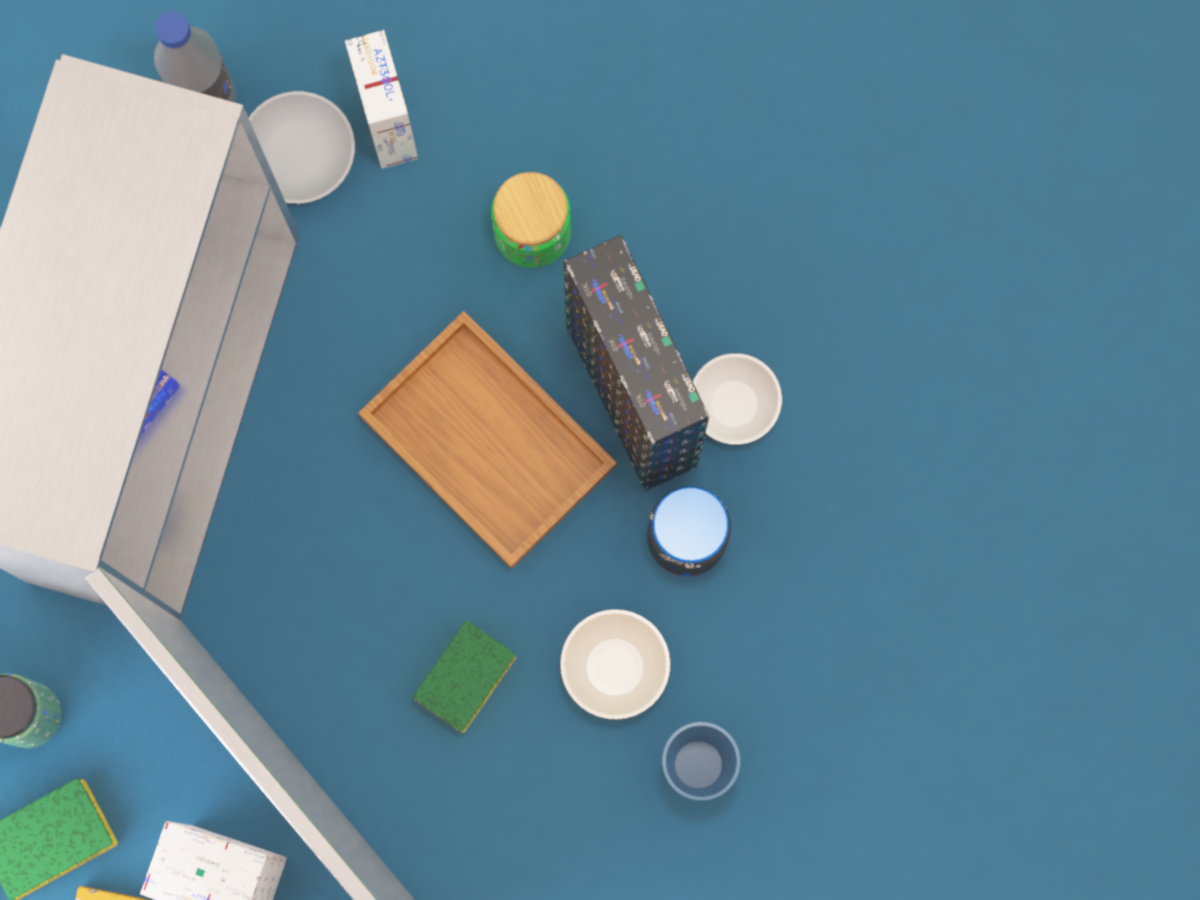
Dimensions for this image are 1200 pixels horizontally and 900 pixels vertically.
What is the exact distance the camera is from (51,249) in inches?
91.45

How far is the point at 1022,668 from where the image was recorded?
274.3cm

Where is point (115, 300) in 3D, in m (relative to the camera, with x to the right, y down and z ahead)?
(-0.390, -0.120, 2.317)

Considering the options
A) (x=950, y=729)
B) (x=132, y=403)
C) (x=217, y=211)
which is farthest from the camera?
(x=950, y=729)

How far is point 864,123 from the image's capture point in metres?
2.82

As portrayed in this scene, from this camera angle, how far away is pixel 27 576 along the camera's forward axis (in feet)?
8.68

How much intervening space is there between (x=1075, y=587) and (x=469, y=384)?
0.61 metres

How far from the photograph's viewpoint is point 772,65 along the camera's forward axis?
9.295 feet

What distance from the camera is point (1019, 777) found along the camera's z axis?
272.8 centimetres

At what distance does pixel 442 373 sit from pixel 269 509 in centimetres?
21.2

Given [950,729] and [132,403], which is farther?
[950,729]

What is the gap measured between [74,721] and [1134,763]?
1008 mm

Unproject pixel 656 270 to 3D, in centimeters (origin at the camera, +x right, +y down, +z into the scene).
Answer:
(5.5, -17.5, 280.1)

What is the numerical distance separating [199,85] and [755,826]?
2.859 feet

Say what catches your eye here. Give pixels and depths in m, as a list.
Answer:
- bowl (304, 144): 2.815 m

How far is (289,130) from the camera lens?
110.93 inches

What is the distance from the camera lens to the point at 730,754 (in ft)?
8.79

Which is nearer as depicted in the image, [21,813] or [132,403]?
[132,403]
